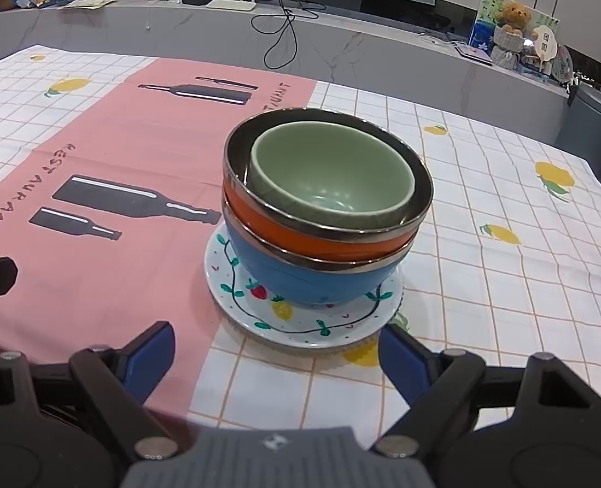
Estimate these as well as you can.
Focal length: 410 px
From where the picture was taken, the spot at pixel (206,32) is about 1.499m away.
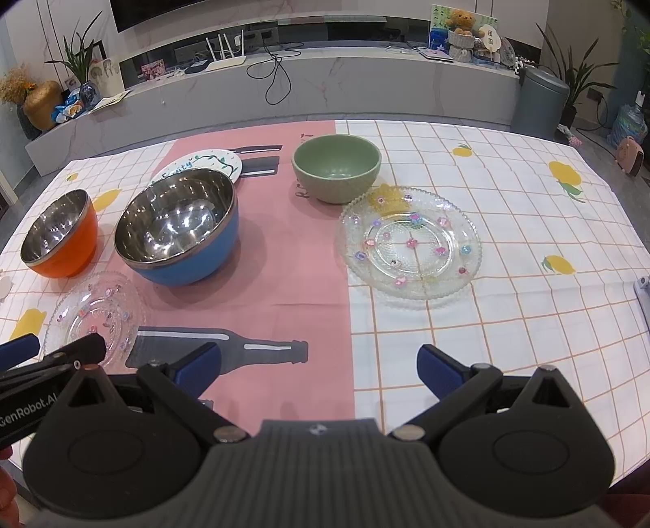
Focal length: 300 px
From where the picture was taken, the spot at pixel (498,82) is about 1.100m away.
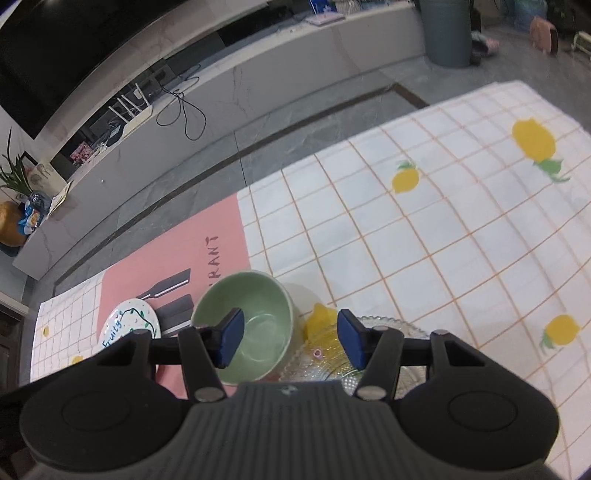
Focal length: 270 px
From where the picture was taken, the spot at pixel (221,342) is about 0.095m away.
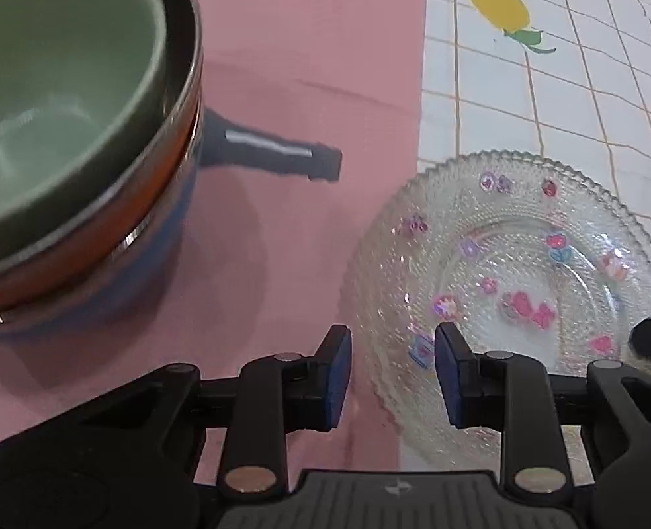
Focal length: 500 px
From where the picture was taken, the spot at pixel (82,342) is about 0.170m away.
